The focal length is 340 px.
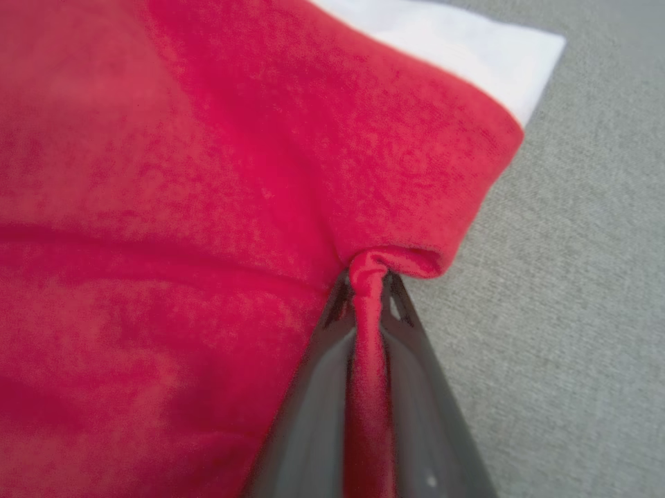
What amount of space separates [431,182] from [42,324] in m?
0.109

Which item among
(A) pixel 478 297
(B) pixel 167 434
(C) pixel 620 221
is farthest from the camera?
(C) pixel 620 221

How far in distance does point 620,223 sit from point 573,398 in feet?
0.243

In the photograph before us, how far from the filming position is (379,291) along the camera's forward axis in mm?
89

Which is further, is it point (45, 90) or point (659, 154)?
point (659, 154)

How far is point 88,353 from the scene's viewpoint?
8.9 cm

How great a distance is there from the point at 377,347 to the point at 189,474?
2.26 inches

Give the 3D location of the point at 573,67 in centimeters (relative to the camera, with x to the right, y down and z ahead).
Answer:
(10.9, -8.3, 14.5)

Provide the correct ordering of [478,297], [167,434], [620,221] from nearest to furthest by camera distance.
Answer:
[167,434]
[478,297]
[620,221]

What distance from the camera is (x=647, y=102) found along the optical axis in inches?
6.05

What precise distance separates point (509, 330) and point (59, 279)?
0.438 ft

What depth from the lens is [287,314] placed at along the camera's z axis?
9.7 centimetres

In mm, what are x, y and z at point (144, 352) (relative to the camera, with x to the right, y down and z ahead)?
(-48, 27, 91)

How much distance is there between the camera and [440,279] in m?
0.109

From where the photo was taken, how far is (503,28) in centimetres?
14.0

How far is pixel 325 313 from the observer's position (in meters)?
0.084

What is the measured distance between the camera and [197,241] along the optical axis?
0.099m

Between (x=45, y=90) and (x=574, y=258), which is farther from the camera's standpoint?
(x=574, y=258)

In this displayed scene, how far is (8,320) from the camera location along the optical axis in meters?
0.088

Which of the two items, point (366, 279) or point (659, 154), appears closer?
point (366, 279)

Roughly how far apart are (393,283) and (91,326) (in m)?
0.080

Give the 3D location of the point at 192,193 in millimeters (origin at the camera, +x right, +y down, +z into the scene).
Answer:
(-40, -16, 101)

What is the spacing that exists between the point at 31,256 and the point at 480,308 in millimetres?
131
